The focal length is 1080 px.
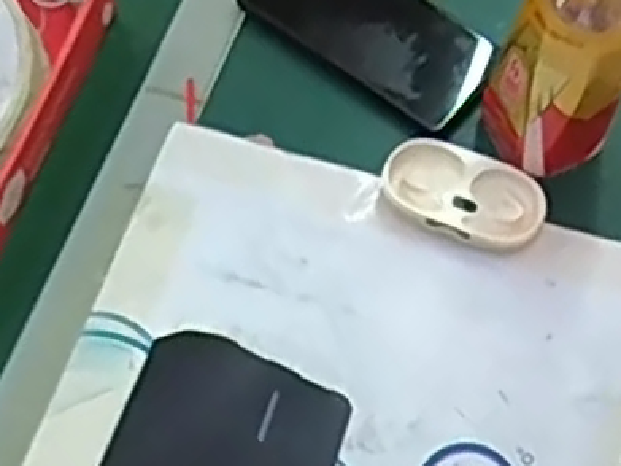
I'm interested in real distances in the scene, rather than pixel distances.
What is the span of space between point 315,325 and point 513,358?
0.370 ft

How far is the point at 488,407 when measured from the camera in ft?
1.91

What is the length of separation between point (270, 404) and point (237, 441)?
1.04 inches

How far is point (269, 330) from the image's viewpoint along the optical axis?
0.60 meters

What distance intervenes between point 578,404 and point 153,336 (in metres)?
0.24

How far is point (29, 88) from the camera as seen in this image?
2.136 ft

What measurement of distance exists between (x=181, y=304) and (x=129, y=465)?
9.4 centimetres

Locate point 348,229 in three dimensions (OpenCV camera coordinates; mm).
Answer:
(22, -2, 627)

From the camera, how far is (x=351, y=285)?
0.61 meters

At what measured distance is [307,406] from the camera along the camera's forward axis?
0.58 m

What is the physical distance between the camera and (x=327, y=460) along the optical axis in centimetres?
57.3

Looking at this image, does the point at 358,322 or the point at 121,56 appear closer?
the point at 358,322

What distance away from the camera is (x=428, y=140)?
63.9cm

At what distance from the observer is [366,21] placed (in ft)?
2.26

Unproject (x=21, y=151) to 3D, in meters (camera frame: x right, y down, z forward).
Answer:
(-0.168, -0.047, 0.641)

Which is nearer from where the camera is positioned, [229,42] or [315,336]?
[315,336]

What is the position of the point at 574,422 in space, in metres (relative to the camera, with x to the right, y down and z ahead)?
(0.144, 0.104, 0.581)

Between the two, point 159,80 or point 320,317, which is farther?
point 159,80

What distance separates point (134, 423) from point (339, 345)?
0.391ft

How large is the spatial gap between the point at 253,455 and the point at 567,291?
200mm

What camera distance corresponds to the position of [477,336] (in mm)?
602
